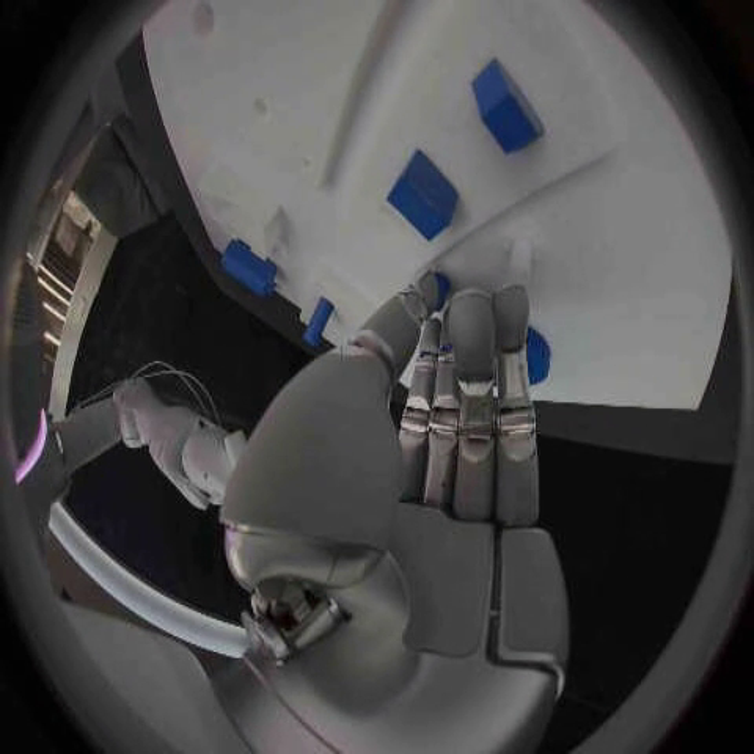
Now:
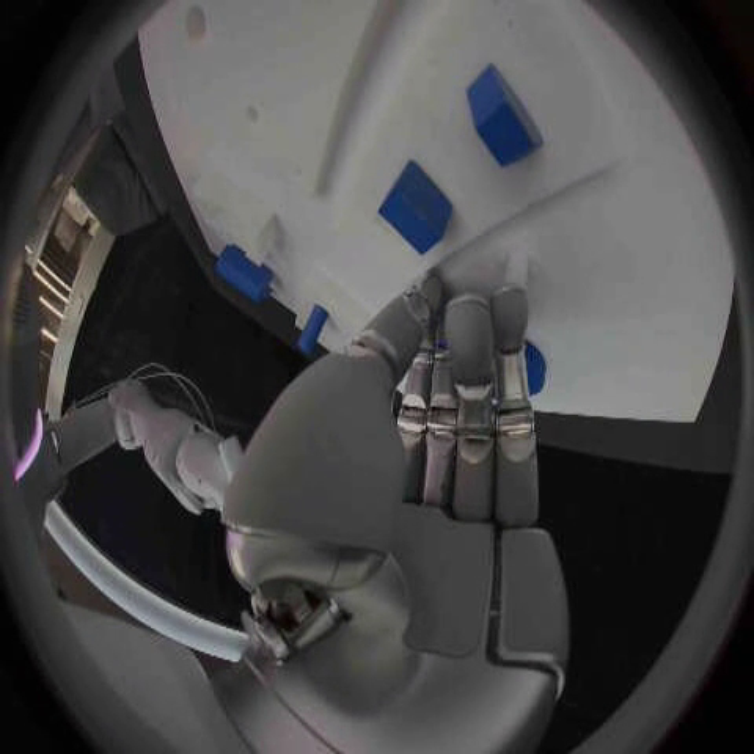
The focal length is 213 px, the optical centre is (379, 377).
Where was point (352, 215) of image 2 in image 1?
[359, 206]
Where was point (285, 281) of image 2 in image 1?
[289, 276]
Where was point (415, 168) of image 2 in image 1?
[422, 158]
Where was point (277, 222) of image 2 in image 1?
[283, 215]
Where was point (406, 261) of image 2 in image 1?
[411, 250]
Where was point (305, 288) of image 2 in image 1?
[310, 282]
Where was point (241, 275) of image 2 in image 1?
[245, 270]
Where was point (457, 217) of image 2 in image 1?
[463, 204]
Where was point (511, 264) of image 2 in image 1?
[515, 252]
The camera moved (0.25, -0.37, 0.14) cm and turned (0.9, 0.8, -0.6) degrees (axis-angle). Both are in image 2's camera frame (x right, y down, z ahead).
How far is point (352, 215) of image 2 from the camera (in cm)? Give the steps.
Same point in image 1: (359, 206)
Lens distortion: too large to triangulate
Depth by eye ≈ 10.1 cm
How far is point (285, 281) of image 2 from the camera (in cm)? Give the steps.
Same point in image 1: (289, 276)
Lens distortion: too large to triangulate
Depth by eye ≈ 22.3 cm
